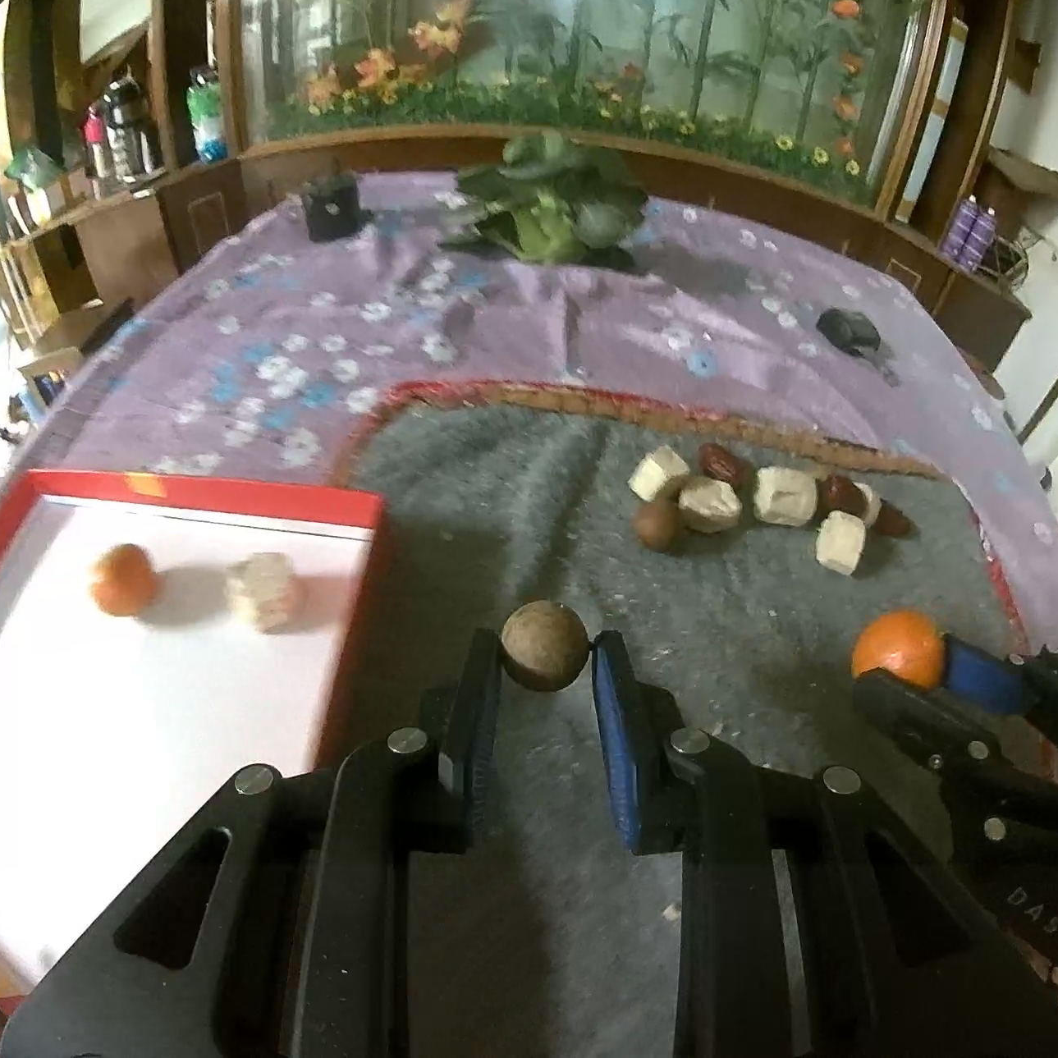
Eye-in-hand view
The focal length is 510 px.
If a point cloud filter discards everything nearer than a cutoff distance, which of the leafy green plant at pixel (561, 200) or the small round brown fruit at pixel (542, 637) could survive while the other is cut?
The leafy green plant.
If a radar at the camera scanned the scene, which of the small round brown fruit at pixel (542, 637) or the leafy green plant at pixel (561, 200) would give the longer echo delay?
The leafy green plant.
